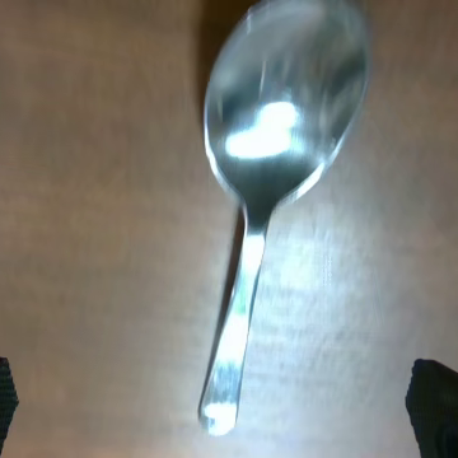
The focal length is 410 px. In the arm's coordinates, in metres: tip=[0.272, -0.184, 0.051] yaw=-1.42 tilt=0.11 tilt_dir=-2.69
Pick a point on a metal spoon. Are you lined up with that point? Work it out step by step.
Metal spoon: at (276, 121)
Spot straight below the gripper: (201, 238)
Offset right in the image ≈ 0.022 m
Offset up in the image ≈ 0.045 m
Image right, in the arm's axes = (cos(yaw), sin(yaw)) = (cos(-1.42), sin(-1.42)) = (0.150, -0.989)
Image up, in the arm's axes = (-sin(yaw), cos(yaw)) = (0.989, 0.150)
Move = offset right × image right + offset up × image up = 0.022 × (0.150, -0.989) + 0.045 × (0.989, 0.150) = (0.048, -0.015) m
Goal = tip + move = (0.272, -0.184) + (0.048, -0.015) = (0.320, -0.199) m
Distance to move = √(0.048² + (-0.015)²) = 0.050 m
Lined up (within 0.02 m)? 0.050 ≥ 0.02, so no
